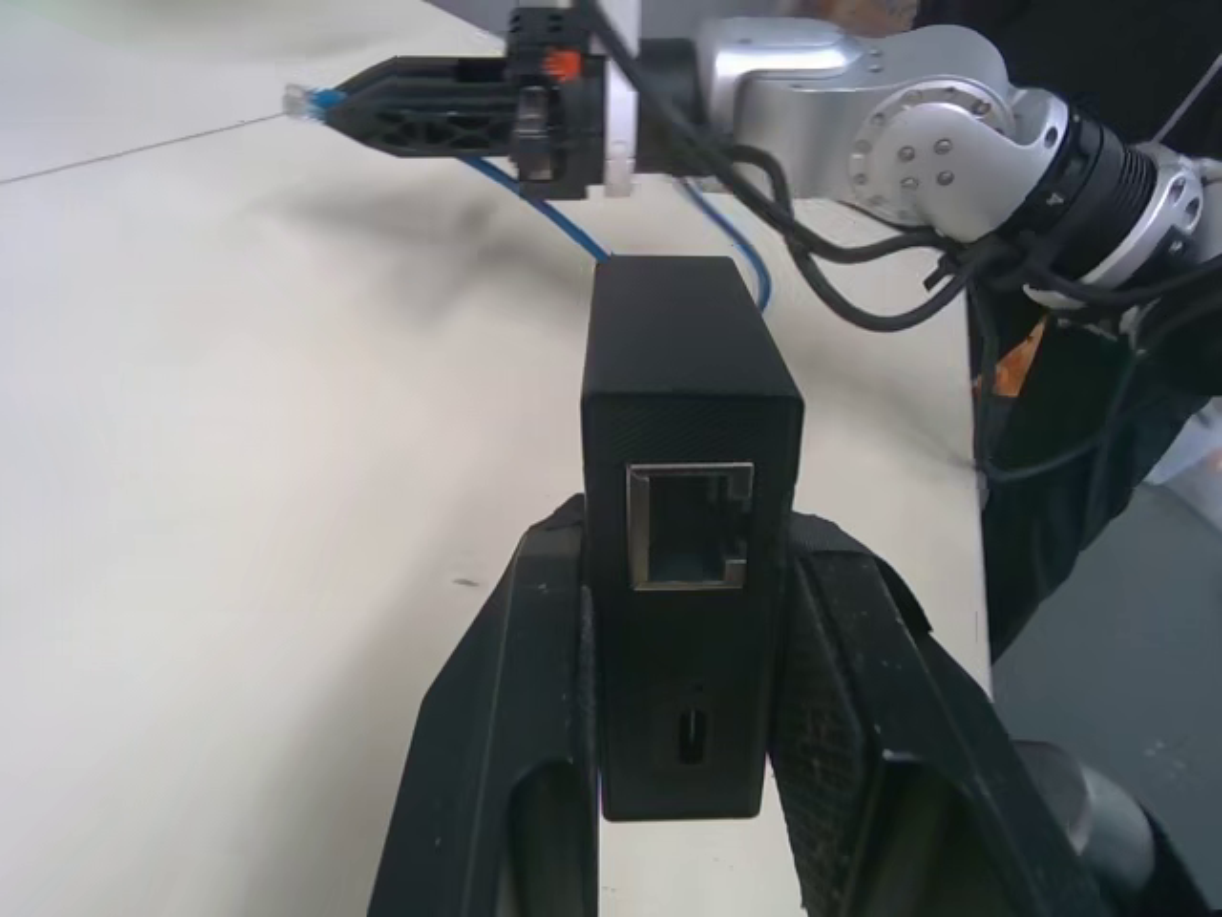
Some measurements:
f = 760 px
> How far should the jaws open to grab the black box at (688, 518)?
0.8 inches
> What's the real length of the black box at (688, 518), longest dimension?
2.8 inches
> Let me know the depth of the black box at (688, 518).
2.8 inches
